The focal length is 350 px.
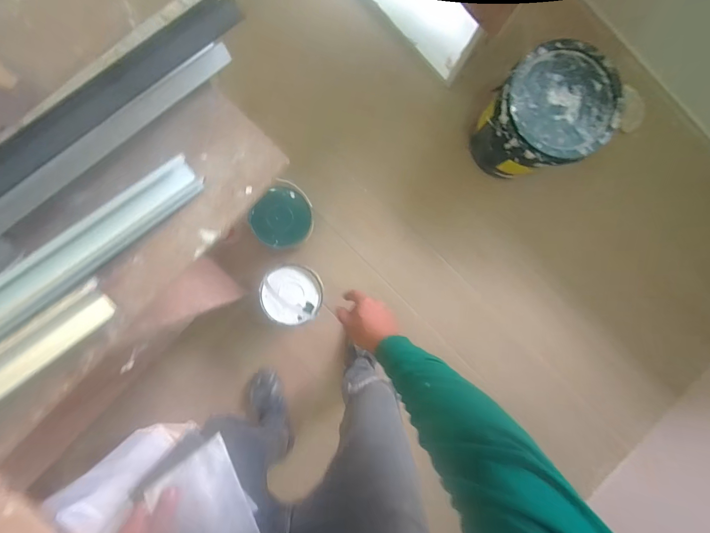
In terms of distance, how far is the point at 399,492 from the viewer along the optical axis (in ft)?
1.704

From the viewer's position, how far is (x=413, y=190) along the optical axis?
3.988 ft

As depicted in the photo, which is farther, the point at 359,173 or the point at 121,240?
the point at 359,173

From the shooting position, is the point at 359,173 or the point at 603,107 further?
the point at 359,173

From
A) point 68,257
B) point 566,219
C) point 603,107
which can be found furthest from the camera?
point 566,219

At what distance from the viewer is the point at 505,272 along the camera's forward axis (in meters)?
1.191

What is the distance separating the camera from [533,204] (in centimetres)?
115.9

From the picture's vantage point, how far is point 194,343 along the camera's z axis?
115.8cm

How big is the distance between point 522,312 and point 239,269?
3.134ft

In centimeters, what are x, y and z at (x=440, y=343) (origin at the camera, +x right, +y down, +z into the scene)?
(31.9, 28.4, 129.6)

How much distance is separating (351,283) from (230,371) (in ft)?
1.737

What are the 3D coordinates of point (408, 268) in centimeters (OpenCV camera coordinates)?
(19.7, 0.8, 127.8)

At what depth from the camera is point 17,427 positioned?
0.397 meters

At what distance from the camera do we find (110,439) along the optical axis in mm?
1068

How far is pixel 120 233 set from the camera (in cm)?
38.7

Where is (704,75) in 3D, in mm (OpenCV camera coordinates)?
(1004, -550, 1004)

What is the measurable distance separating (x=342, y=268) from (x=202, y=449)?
31.73 inches

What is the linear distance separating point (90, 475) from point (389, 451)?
78.7 cm

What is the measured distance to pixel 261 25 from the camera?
1010 millimetres

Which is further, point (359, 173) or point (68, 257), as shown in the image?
point (359, 173)

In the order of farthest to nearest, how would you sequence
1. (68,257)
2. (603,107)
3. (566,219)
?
(566,219) > (603,107) > (68,257)

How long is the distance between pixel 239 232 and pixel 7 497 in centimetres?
83.9

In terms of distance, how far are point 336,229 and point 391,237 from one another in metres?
0.204
